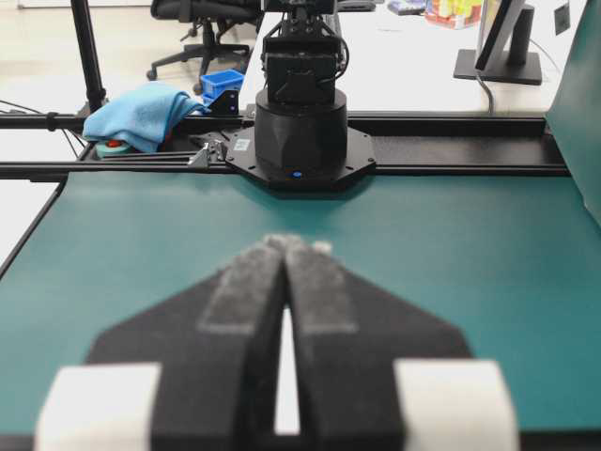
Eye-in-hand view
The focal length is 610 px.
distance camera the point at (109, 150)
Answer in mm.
roughly 866 millimeters

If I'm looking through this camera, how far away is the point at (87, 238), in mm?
roughly 683 millimeters

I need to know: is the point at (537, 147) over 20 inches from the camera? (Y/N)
Y

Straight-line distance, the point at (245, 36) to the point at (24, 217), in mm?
roughly 3345 millimeters

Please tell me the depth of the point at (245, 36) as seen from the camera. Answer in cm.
roughly 383.8 centimeters

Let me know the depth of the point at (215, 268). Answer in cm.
roughly 63.9 centimeters

